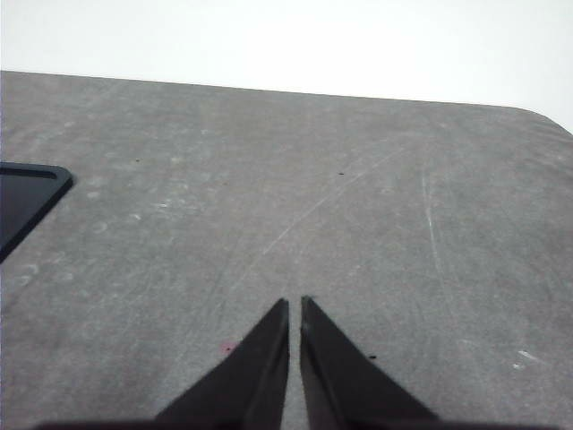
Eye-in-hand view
depth at the spot at [518, 38]:
0.65 meters
3D distance between the spot at [69, 393] and the spot at [438, 345]:
0.22 meters
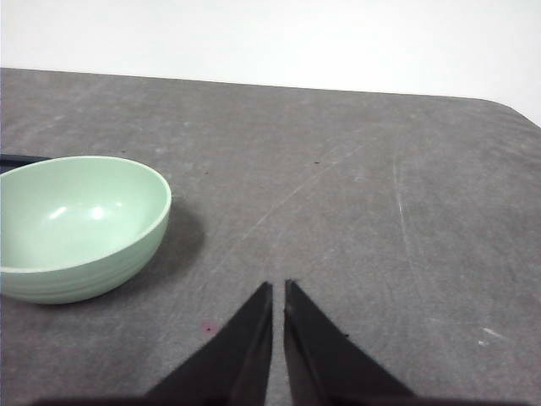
depth at the spot at [464, 304]:
0.29 meters
3D distance between the spot at [464, 304] and the spot at [292, 375]:
0.23 meters
